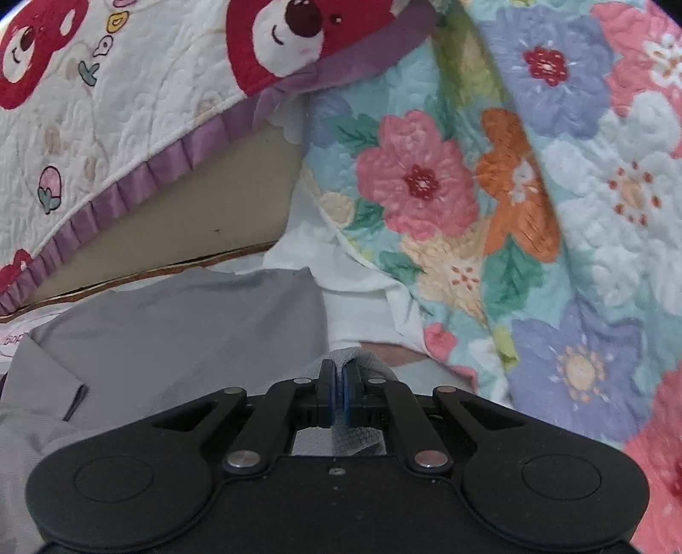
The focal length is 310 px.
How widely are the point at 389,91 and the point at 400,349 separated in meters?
0.277

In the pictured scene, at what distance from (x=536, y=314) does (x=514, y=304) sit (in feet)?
0.082

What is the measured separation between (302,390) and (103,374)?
335mm

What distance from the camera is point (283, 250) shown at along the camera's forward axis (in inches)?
16.12

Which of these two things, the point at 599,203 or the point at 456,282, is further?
the point at 456,282

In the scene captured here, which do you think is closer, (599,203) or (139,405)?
(599,203)

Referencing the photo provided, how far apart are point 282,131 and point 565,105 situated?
1.057 feet

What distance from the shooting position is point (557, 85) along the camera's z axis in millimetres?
182

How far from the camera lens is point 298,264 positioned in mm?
389

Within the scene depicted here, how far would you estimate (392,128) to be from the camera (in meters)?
0.320

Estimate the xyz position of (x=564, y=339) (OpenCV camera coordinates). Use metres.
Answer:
(0.194, 0.037, 0.217)

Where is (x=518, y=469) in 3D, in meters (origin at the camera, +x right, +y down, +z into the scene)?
(0.037, 0.035, 0.049)

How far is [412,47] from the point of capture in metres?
0.266

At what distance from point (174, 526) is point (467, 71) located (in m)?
0.417

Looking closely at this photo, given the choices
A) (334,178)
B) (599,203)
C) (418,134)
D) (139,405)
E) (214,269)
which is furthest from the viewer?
(214,269)

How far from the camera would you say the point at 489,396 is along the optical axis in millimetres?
222

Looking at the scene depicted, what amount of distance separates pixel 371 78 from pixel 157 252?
1.264ft

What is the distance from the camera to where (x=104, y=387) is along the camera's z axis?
0.904ft

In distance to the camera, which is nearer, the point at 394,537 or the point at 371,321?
the point at 394,537

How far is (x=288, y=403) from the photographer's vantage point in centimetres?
8.0

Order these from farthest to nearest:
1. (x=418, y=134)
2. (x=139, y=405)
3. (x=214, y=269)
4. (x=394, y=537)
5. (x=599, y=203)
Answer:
1. (x=214, y=269)
2. (x=418, y=134)
3. (x=139, y=405)
4. (x=599, y=203)
5. (x=394, y=537)

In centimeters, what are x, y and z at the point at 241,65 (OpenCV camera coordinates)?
(-10.2, -24.6, 26.3)

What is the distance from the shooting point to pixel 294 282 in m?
0.348
